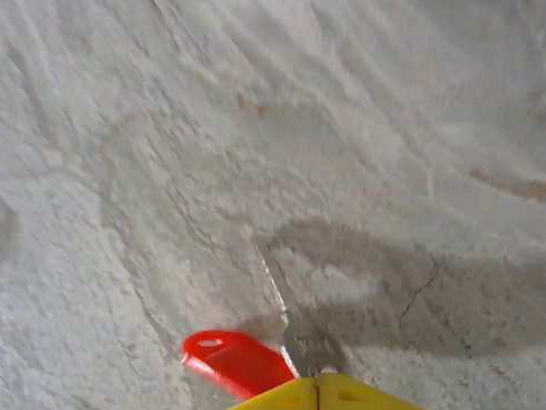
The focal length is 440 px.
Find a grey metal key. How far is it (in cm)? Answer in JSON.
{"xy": [312, 351], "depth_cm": 13.0}
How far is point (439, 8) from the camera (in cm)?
12.5
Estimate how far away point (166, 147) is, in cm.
14.4
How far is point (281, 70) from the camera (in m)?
0.136
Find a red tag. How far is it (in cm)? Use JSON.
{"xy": [239, 364], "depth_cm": 13.0}
